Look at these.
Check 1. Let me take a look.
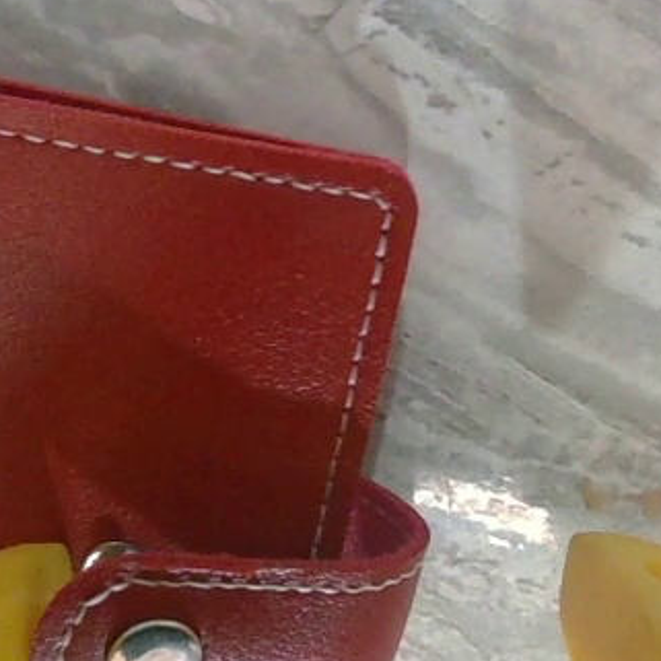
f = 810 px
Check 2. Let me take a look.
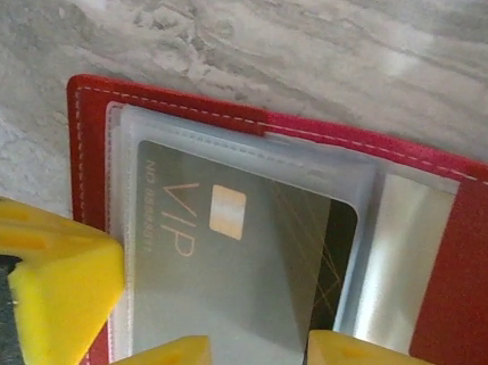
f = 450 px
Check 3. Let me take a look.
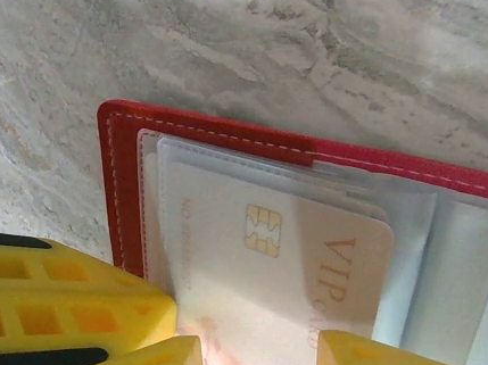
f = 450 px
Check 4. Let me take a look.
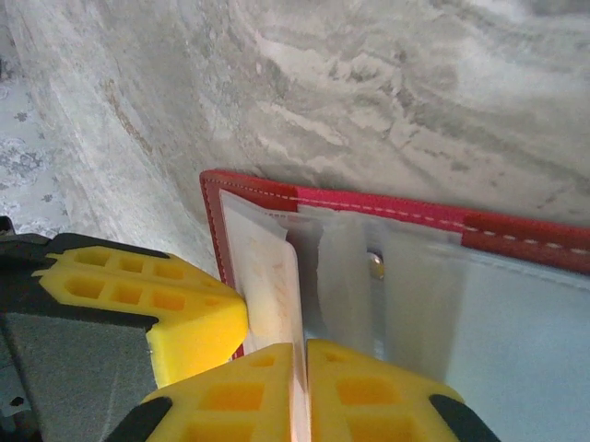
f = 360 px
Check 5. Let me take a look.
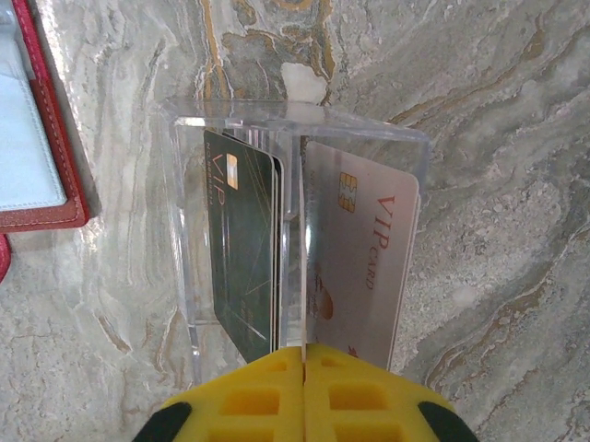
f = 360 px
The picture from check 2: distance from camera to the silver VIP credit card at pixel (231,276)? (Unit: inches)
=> 4.1
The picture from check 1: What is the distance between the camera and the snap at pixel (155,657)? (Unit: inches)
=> 3.2
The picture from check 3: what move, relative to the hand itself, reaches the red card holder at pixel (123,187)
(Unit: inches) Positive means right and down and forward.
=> -1.5, -0.8, 1.6
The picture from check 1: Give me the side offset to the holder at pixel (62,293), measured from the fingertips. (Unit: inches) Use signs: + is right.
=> -1.1
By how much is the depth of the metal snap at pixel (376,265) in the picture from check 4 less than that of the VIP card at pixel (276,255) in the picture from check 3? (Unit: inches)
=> 0.8
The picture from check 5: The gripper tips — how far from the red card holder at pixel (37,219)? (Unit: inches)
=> 5.0
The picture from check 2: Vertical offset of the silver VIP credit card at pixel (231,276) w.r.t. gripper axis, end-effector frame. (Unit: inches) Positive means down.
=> -0.3
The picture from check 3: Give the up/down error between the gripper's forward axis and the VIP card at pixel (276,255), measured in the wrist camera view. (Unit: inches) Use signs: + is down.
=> -0.6
